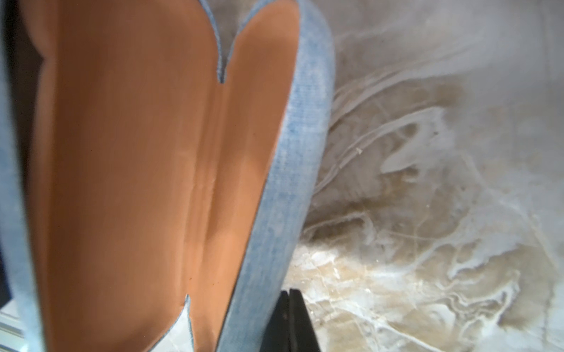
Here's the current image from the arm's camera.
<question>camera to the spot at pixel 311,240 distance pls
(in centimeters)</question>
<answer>11.7</answer>
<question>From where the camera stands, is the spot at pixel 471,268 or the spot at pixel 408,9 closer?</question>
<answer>spot at pixel 408,9</answer>
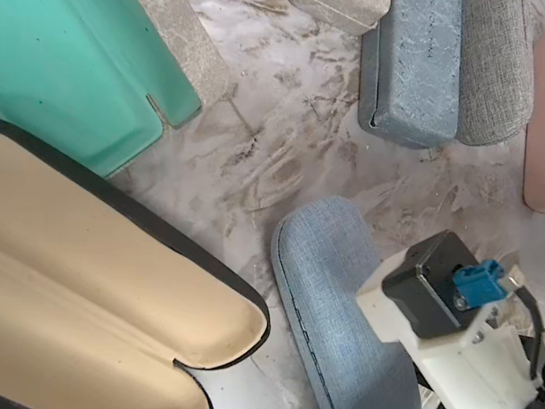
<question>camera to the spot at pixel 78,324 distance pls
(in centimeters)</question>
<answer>21.8</answer>
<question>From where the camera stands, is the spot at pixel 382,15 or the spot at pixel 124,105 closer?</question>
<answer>spot at pixel 124,105</answer>
